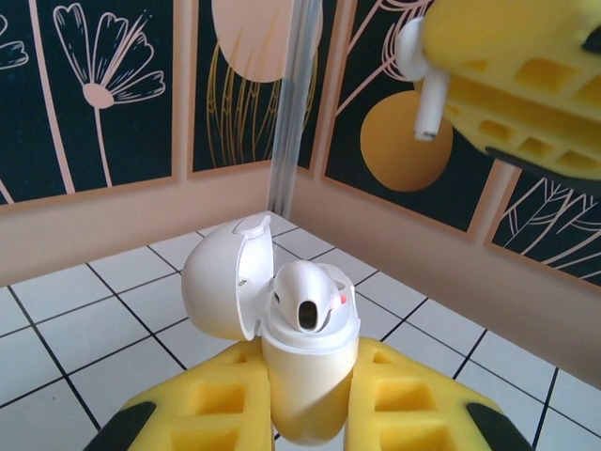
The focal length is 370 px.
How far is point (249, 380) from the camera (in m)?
0.069
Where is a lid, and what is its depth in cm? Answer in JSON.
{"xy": [228, 270], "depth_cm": 7.0}
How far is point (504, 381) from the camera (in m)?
0.485
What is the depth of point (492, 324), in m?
0.638
